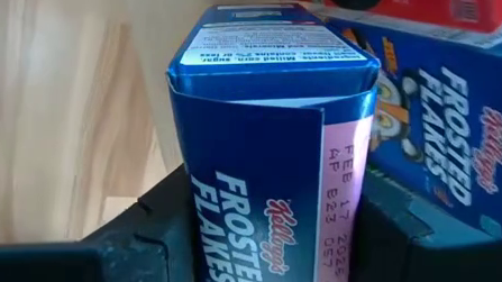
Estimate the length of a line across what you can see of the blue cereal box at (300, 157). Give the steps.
Physical size ~ 3.4 cm
Edge pixels: (183, 157), (365, 157)
Size in pixels = 365 - 183 = 182 px
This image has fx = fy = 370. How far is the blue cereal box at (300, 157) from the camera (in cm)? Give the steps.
Distance = focal length * physical size / size in pixels = 370 * 3.4 / 182 = 6.9 cm
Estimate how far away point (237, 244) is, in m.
0.07
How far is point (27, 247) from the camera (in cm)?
3.6
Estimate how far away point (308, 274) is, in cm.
7.5
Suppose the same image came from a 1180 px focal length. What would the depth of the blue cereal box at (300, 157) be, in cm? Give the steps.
Distance = focal length * physical size / size in pixels = 1180 * 3.4 / 182 = 22.0 cm
